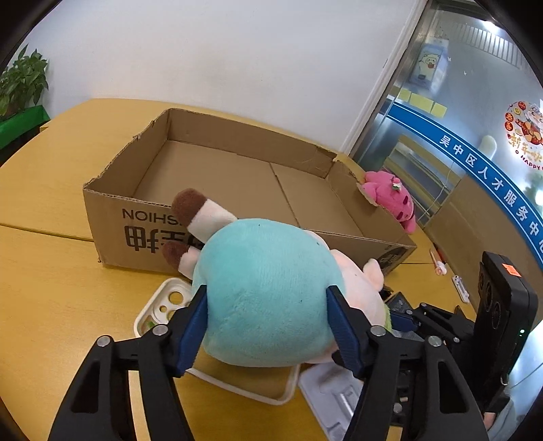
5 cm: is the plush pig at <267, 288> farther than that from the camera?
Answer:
Yep.
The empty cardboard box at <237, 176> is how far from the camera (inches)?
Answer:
14.9 in.
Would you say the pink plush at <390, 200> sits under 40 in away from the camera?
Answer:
Yep.
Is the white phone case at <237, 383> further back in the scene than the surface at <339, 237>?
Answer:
Nope.
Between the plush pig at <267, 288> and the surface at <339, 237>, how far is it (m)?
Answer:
0.131 m.
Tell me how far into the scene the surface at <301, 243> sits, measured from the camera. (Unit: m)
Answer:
0.117 m.
